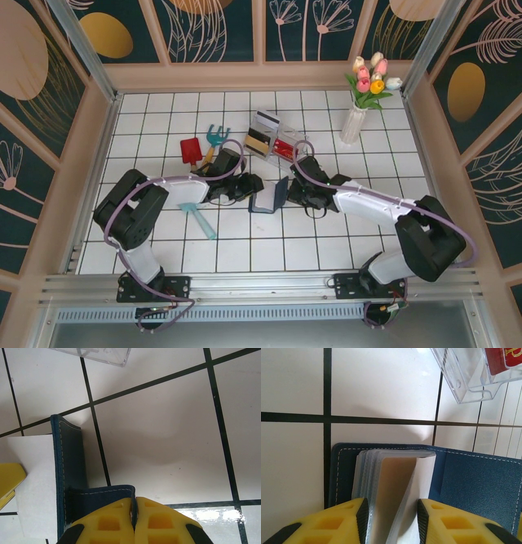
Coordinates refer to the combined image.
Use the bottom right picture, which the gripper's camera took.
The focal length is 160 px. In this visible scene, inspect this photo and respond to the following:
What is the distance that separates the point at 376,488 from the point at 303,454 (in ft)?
0.13

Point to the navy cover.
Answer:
(477, 483)

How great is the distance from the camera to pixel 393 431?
0.380ft

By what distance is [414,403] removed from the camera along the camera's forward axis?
0.407 feet

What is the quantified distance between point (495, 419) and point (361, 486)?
0.26 meters

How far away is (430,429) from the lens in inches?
5.72

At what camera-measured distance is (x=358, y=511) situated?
7.3 centimetres

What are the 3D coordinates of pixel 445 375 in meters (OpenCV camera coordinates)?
(0.050, -0.064, 0.144)

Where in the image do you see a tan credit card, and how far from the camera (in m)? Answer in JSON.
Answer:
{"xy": [393, 486], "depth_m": 0.087}

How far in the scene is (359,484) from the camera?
0.10 metres

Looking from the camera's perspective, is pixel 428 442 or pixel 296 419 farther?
pixel 428 442

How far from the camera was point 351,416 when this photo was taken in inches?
3.61

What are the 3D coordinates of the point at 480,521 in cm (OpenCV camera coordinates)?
(3.6, 3.0, 6.4)

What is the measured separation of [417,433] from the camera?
0.13 metres

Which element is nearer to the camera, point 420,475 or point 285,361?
point 285,361

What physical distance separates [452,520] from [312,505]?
0.07 meters

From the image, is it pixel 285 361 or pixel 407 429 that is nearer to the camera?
pixel 285 361

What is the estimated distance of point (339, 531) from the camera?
0.06 m
